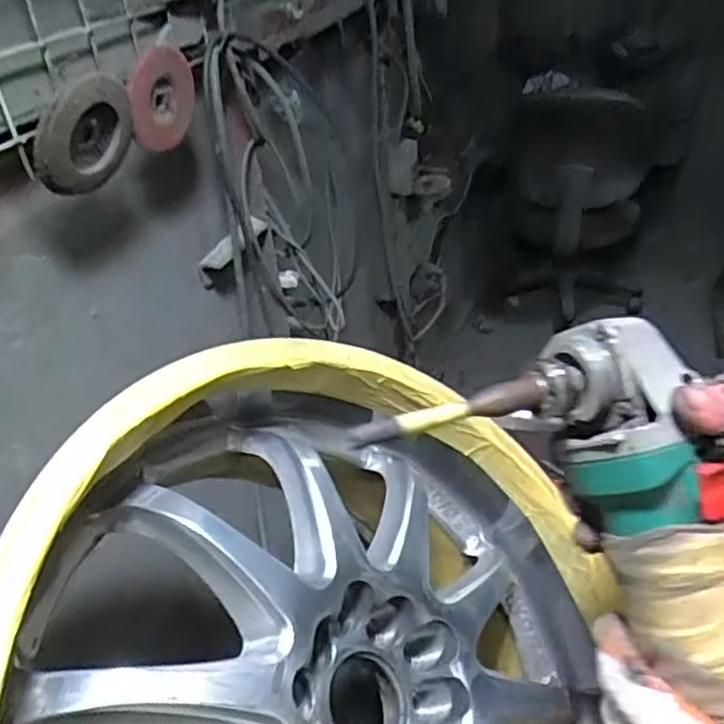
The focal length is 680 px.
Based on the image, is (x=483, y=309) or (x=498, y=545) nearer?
(x=498, y=545)

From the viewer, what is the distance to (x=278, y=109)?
2.728 ft

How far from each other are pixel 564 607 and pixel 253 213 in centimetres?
56.3

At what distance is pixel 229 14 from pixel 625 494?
24.91 inches

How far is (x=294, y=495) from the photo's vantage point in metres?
0.478

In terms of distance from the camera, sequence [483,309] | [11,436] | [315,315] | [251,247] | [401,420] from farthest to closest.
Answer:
[483,309] > [315,315] > [251,247] > [11,436] > [401,420]

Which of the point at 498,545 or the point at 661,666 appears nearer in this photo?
the point at 661,666

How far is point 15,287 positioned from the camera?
0.575 metres

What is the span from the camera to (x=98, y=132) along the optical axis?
54.4cm

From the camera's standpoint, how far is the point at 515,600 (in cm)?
60.1

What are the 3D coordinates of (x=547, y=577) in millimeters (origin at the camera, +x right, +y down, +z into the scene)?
(166, 192, 604)

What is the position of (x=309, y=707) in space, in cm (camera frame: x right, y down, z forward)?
(-3.3, 21.5, 42.1)

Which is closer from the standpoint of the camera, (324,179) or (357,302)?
(324,179)

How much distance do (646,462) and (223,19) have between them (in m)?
0.614

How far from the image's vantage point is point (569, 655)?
0.575 m

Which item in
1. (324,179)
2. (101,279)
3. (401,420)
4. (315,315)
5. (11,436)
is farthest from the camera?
(324,179)

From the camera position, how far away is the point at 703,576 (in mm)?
315

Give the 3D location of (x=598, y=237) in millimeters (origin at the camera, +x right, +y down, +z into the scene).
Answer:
(691, -363, 1976)

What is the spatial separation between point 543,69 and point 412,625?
165.8cm

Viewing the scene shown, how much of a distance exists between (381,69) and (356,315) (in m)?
0.483

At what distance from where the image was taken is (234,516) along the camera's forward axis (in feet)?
2.927

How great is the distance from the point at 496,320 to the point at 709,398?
1871mm

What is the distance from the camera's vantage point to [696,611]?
1.029ft
